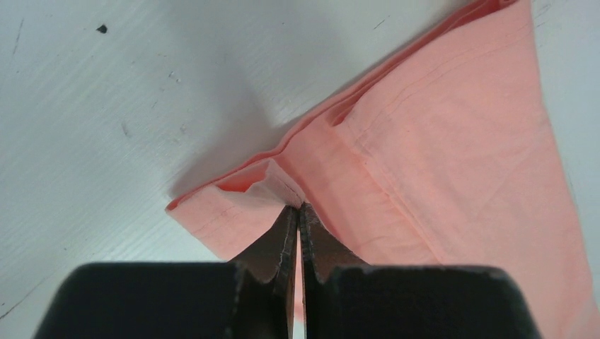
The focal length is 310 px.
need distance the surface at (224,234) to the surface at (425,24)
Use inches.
Straight line: 7.1 inches.

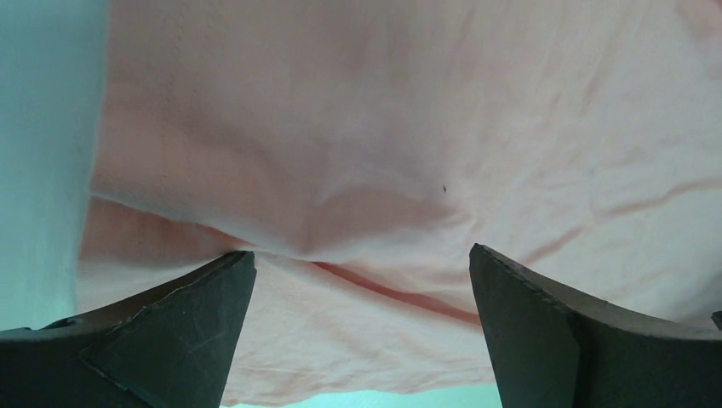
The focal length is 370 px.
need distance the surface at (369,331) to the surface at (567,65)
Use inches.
Straight line: 6.1 inches.

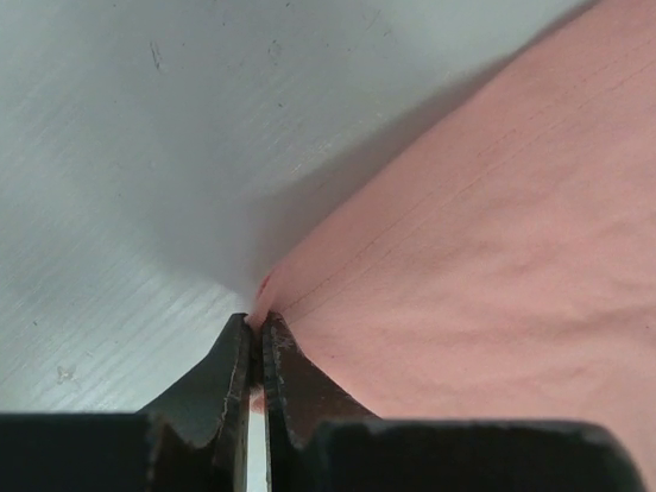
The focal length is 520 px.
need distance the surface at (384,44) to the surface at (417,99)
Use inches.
Straight line: 0.7 inches.

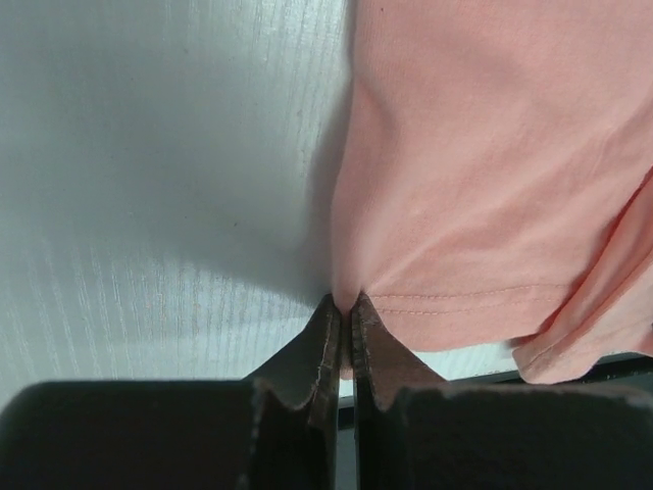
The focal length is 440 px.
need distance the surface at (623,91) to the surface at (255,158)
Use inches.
Straight line: 4.6 inches.

